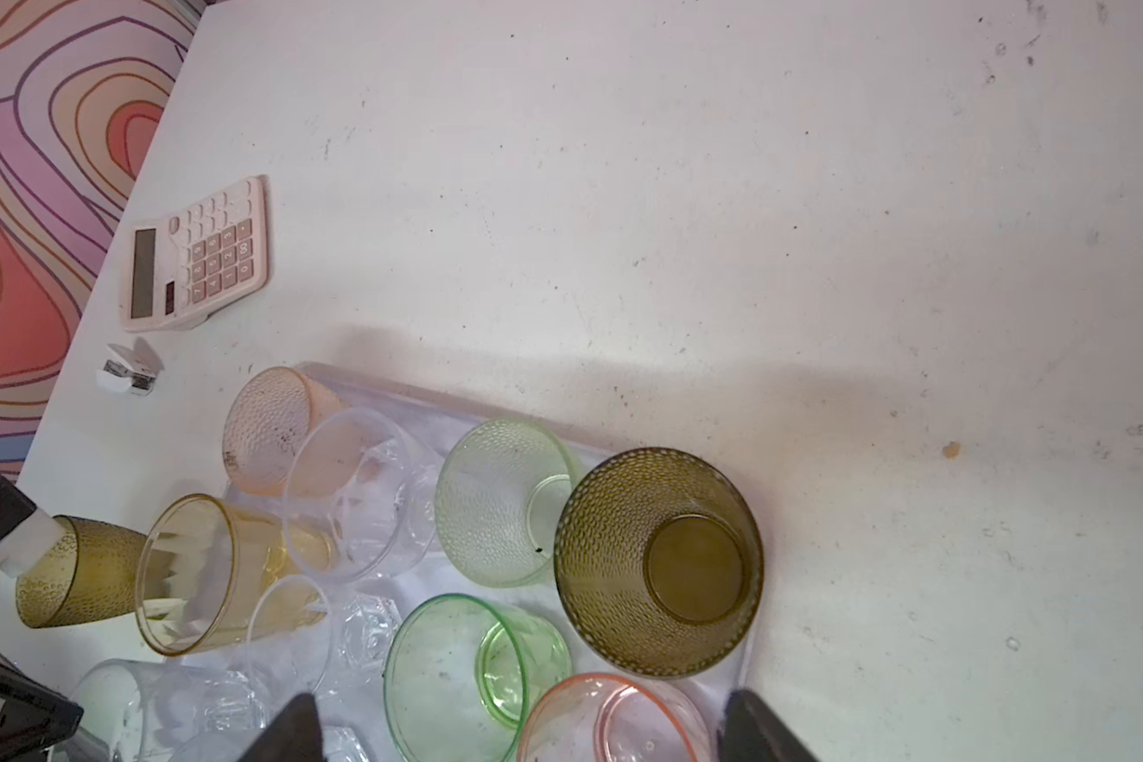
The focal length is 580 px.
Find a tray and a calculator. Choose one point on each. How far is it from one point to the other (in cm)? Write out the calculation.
Tray: pixel (439, 422), depth ≈ 38.9 cm
Calculator: pixel (197, 252), depth ≈ 54.0 cm
Gap in the image plane ≈ 28.1 cm
Depth gap = 54.0 − 38.9 = 15.1 cm
Total distance = √(gap in the image plane² + depth gap²) = √(28.1² + 15.1²) = 31.9 cm
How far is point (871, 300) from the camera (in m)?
0.296
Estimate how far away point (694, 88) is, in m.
0.376
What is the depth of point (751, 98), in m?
0.356
